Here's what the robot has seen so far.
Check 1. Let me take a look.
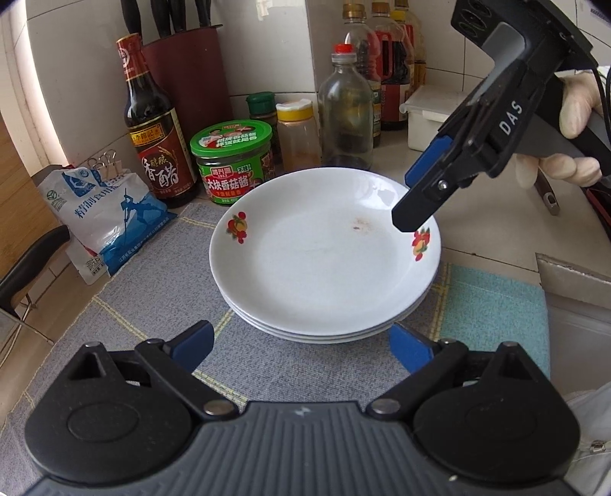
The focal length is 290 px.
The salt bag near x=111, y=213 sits 27.5 cm from the camera.
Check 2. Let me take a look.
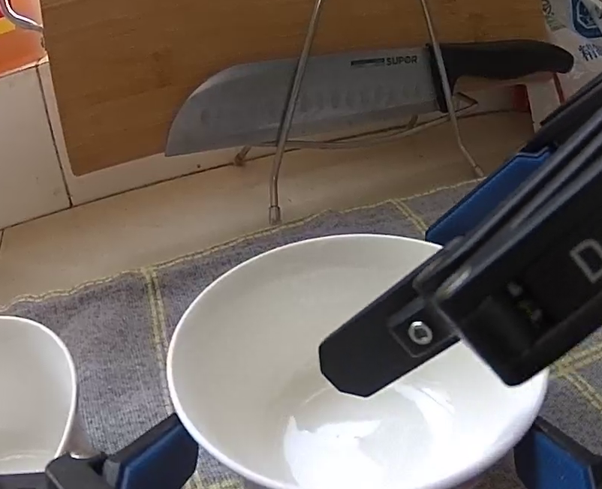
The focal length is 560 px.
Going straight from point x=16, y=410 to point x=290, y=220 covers 19.7 cm.
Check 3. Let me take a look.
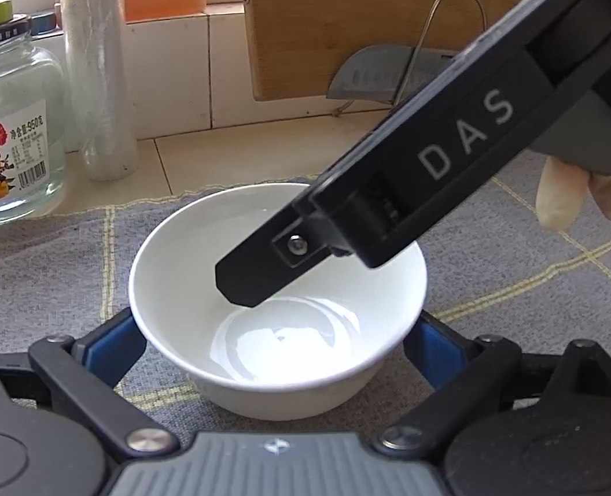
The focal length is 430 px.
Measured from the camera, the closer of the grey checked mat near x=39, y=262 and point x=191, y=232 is point x=191, y=232.
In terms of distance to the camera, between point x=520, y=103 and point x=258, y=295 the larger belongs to point x=258, y=295.
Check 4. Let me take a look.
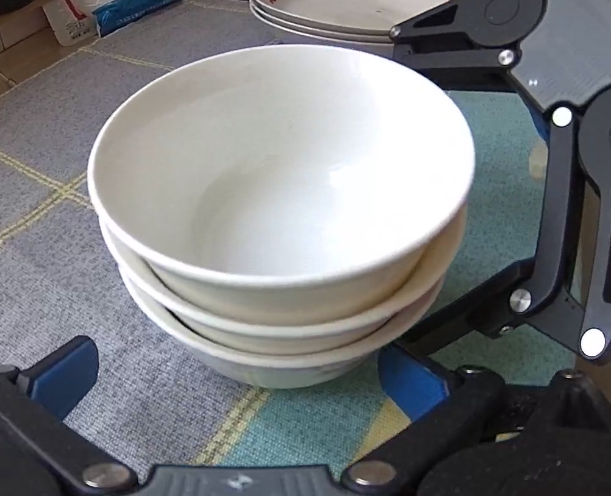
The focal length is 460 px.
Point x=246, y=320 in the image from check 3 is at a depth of 18.3 cm.
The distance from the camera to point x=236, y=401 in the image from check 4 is 16.3 cm.
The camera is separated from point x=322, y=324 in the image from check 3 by 17.9 cm.
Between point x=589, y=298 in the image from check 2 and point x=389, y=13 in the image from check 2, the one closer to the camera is point x=589, y=298 in the image from check 2.
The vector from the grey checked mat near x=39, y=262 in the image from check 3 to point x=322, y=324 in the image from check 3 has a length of 16.9 cm.
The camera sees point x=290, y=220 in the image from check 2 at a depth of 33.7 cm.
